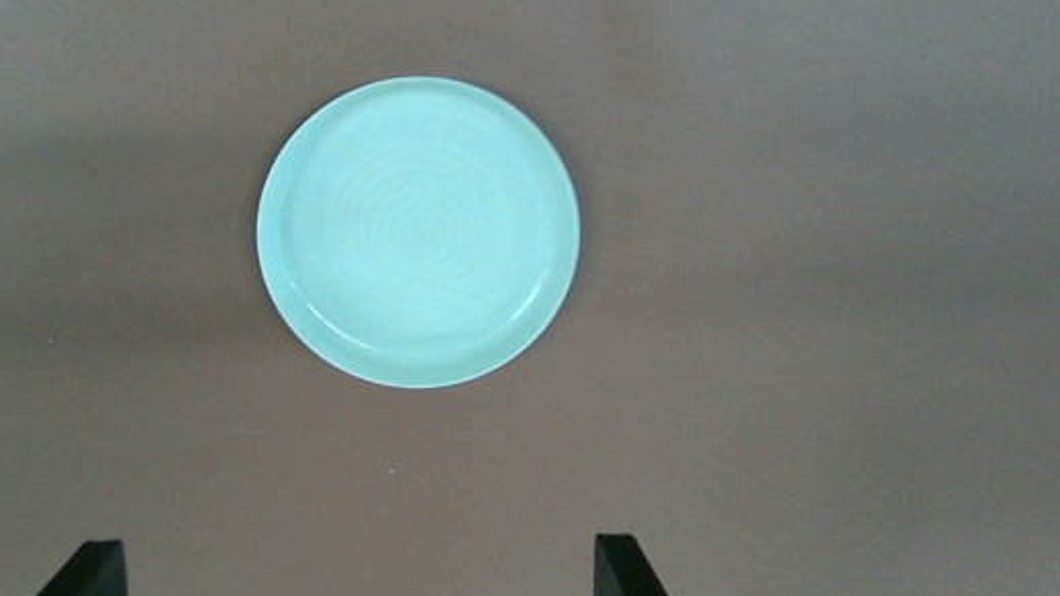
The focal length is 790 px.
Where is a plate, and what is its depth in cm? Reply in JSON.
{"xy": [419, 219], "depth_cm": 46.7}
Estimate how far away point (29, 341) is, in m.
0.486
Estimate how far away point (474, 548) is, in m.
0.527
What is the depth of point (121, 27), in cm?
43.8
